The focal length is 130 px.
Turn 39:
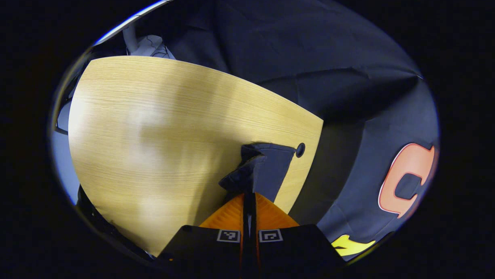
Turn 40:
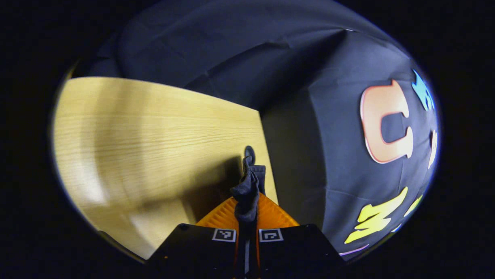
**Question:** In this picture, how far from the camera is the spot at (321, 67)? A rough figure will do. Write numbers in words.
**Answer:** twelve inches

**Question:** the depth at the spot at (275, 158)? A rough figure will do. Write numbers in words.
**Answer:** seventeen inches

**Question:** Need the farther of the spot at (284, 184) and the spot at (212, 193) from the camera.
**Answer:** the spot at (284, 184)

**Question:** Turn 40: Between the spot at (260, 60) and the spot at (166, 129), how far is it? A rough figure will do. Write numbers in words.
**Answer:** seventeen inches

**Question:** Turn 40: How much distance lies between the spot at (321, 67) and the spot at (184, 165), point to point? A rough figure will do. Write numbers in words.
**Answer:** eighteen inches

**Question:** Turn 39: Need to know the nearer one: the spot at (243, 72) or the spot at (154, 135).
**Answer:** the spot at (154, 135)

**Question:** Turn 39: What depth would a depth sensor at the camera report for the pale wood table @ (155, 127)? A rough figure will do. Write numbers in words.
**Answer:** seven inches

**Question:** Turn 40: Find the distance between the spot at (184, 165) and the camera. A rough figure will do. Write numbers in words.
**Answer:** six inches

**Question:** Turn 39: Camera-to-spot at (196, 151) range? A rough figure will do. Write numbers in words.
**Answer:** nine inches

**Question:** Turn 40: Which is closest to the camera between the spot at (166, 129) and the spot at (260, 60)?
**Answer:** the spot at (166, 129)

